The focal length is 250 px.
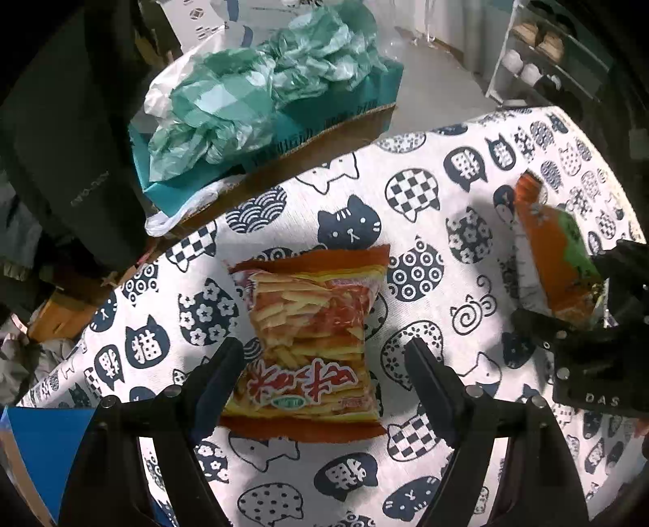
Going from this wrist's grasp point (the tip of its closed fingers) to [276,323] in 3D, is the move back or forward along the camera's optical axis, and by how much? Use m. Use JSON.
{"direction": "back", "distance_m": 0.038}

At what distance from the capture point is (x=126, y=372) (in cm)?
12.4

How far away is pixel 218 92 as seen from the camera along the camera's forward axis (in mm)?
144

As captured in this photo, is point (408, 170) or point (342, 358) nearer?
point (342, 358)

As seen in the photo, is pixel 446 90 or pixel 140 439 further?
pixel 446 90

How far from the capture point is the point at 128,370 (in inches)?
4.91

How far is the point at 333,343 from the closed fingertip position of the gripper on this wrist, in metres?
0.04

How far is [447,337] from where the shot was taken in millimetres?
137

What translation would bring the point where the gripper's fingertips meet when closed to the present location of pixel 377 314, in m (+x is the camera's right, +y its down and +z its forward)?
(0.032, -0.010, 0.012)

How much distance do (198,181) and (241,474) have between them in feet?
0.80

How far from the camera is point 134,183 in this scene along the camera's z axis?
19.2cm

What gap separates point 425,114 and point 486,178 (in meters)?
0.76

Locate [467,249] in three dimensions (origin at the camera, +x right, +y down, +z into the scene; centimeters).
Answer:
(9.8, -1.7, 14.9)

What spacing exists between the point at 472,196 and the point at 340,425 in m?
0.17

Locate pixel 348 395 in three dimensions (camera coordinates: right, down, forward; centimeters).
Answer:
(1.1, 5.1, 9.5)

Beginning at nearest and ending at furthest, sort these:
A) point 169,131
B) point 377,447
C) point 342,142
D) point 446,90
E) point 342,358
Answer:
1. point 342,358
2. point 377,447
3. point 169,131
4. point 342,142
5. point 446,90

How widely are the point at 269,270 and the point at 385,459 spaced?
0.426 ft

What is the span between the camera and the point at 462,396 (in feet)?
0.22

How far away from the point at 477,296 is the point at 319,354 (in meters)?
0.12

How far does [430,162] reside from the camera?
0.15 meters

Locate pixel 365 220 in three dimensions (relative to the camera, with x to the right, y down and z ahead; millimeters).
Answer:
(26, -33, 149)

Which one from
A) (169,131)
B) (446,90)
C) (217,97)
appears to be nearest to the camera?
(217,97)

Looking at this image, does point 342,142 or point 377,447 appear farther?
point 342,142

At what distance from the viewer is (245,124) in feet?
0.48

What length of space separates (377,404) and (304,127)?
0.26 metres

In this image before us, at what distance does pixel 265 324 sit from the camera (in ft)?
0.30

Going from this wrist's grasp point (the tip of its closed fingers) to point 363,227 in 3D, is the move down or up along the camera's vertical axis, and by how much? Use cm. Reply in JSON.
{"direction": "up", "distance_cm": 6.3}
